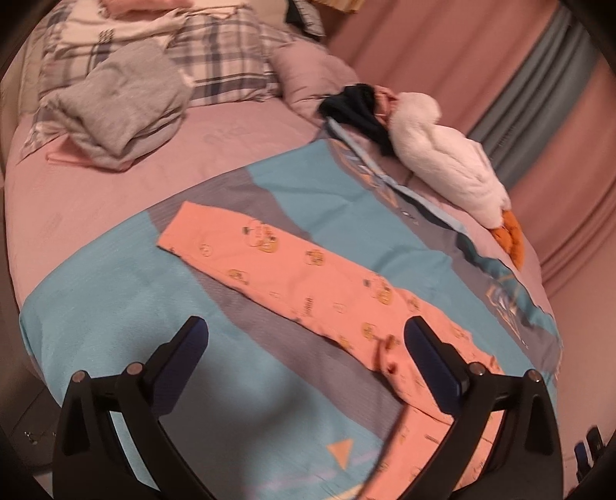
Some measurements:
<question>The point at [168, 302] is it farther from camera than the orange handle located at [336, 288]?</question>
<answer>Can't see any orange handle.</answer>
